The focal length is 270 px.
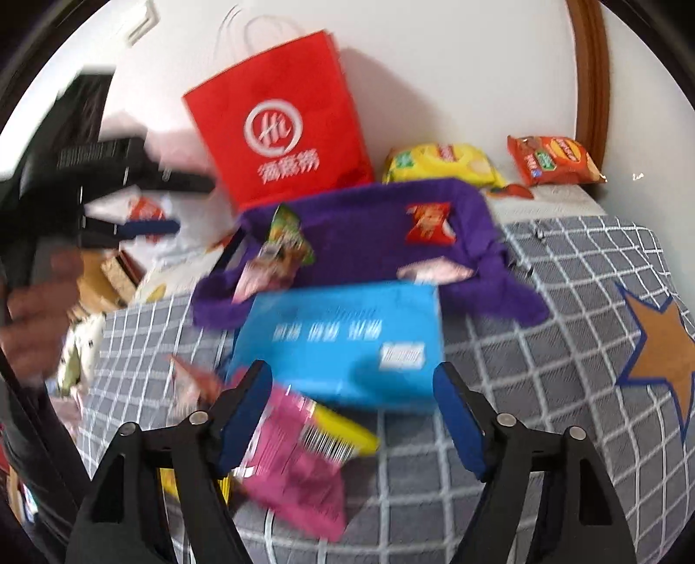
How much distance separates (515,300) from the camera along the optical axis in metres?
0.20

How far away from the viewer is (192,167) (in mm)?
363

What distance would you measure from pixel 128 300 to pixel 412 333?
100.0 cm

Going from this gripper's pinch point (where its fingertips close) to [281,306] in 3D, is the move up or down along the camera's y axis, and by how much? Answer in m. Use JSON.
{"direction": "up", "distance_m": 0.028}

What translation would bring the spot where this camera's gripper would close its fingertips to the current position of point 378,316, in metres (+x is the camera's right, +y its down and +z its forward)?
(0.016, -0.023, 0.047)

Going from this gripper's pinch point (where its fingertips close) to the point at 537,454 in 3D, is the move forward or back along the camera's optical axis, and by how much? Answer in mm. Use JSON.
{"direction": "back", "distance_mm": 75}

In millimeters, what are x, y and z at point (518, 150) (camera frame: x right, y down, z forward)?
(290, -254, 353)

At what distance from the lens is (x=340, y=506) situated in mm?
136

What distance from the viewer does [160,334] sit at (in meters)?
0.31

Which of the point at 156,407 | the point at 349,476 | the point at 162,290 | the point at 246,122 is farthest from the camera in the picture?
the point at 162,290

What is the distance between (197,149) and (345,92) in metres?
0.30

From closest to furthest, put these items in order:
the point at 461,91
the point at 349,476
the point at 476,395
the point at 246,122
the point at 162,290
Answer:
the point at 476,395
the point at 349,476
the point at 246,122
the point at 461,91
the point at 162,290

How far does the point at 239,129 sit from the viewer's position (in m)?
0.30

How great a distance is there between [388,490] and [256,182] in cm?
42.4

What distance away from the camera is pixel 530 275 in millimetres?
226

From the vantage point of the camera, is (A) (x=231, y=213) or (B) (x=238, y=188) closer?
(B) (x=238, y=188)

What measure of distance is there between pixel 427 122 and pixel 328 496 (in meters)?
0.52

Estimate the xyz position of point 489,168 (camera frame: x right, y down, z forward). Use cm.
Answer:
(21.2, -19.8, 34.4)

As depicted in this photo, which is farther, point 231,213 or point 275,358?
point 231,213

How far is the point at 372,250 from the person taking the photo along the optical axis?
30.9 cm

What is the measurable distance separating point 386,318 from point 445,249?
5.80 inches

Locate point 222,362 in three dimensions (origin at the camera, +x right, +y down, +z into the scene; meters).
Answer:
(-0.140, 0.072, 0.256)

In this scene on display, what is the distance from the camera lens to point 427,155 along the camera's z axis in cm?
36.7

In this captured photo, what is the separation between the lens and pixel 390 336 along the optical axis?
165 millimetres

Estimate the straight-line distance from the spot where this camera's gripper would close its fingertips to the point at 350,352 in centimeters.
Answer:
3.6

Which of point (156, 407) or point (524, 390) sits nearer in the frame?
point (524, 390)

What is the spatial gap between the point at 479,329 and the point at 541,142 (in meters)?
0.40
